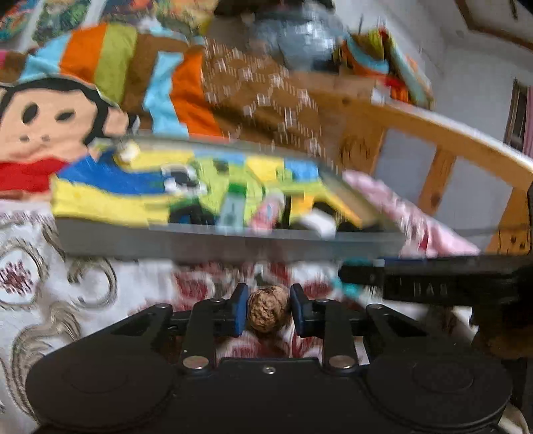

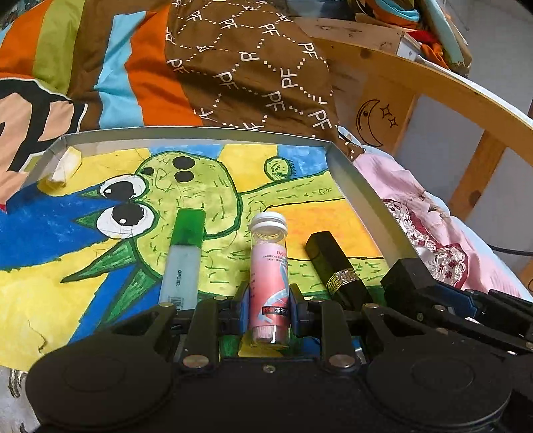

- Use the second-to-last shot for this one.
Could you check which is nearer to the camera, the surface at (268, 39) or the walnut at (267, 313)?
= walnut at (267, 313)
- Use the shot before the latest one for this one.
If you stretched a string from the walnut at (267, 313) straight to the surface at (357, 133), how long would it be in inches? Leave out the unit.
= 23
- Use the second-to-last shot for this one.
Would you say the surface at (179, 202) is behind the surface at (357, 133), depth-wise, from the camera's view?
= No
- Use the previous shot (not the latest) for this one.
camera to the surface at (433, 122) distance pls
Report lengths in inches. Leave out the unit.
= 16
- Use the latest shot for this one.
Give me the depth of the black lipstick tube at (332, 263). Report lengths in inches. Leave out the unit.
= 7
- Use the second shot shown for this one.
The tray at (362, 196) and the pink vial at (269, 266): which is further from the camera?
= tray
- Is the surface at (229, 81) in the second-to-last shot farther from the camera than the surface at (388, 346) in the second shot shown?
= Yes
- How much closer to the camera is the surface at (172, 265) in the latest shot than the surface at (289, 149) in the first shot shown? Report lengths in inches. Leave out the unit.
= 13
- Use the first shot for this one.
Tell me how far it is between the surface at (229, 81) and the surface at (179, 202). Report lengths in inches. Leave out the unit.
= 15
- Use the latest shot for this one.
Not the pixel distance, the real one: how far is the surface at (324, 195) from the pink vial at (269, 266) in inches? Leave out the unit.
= 6
